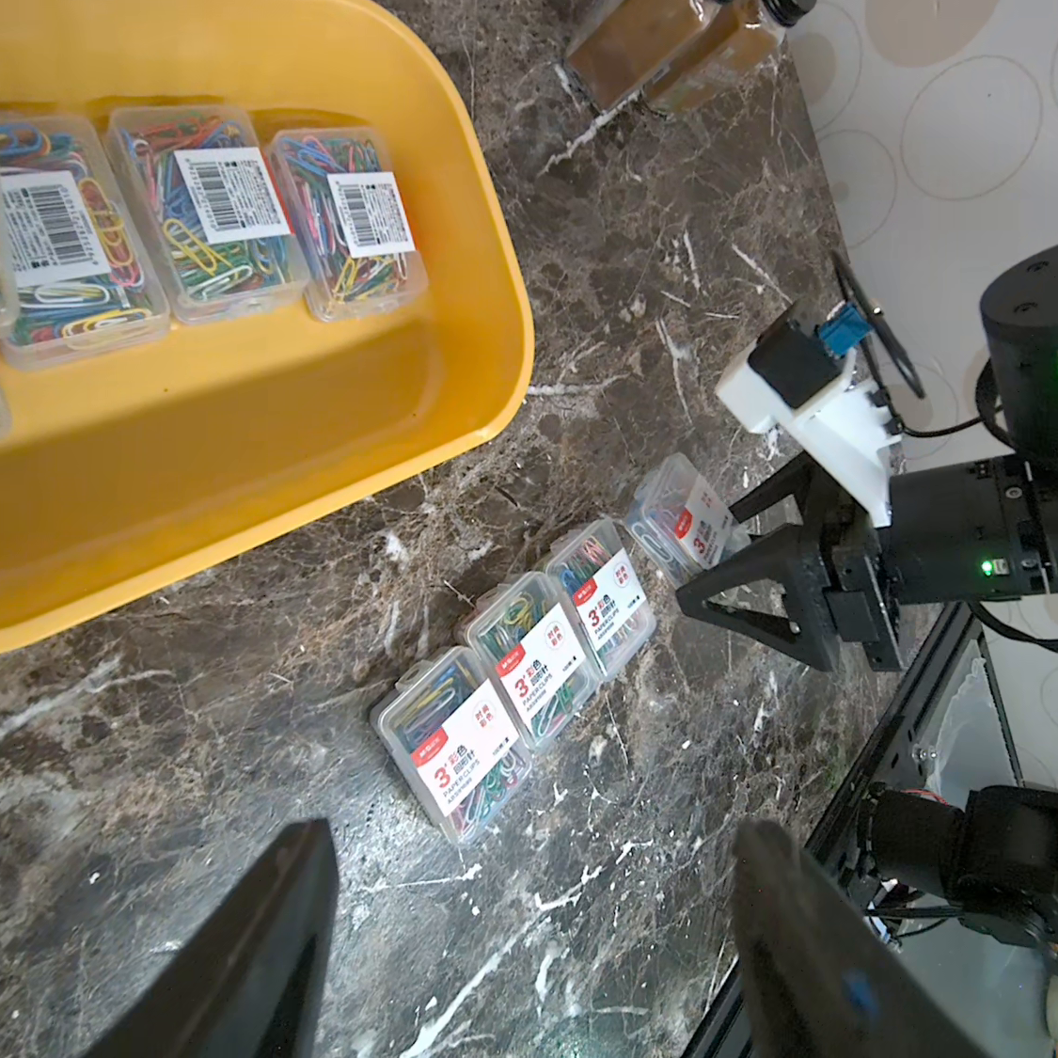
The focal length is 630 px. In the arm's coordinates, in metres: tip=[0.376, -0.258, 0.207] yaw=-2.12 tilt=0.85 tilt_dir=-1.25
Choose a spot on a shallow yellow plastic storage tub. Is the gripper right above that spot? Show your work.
Shallow yellow plastic storage tub: pixel (178, 449)
Spot straight below the gripper: (237, 690)
Error right in the picture ≈ -0.028 m
Error up in the picture ≈ 0.086 m
Picture right, in the arm's axes = (cos(yaw), sin(yaw)) = (cos(-2.12), sin(-2.12)) = (-0.522, -0.853)
Picture up, in the arm's axes = (-sin(yaw), cos(yaw)) = (0.853, -0.522)
Move = error right * picture right + error up * picture up = -0.028 * (-0.522, -0.853) + 0.086 * (0.853, -0.522) = (0.088, -0.021) m
Goal = tip + move = (0.376, -0.258) + (0.088, -0.021) = (0.464, -0.279) m
Distance to move = sqrt(0.088^2 + (-0.021)^2) = 0.090 m
Lined up (within 0.02 m)? 0.090 >= 0.02, so no
